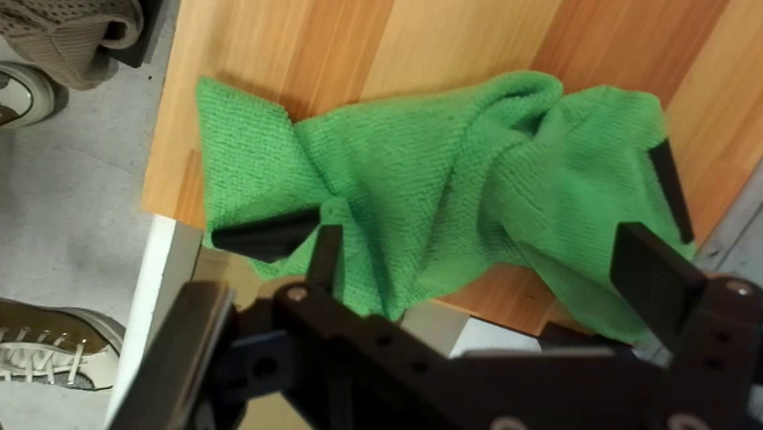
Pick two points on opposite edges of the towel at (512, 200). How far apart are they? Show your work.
True size: about 19.0 cm
Edge pixels: (204, 170), (685, 217)
Apparent size = sqrt((685 - 204)^2 + (217 - 170)^2) = 483 px
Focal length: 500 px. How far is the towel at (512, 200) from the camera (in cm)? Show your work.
Distance = focal length * true size / apparent size = 500 * 19.0 / 483 = 19.7 cm
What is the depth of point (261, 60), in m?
0.196
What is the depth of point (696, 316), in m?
0.097
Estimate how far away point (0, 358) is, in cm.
59.8
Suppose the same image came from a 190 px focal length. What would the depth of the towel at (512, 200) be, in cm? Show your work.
Distance = focal length * true size / apparent size = 190 * 19.0 / 483 = 7.5 cm
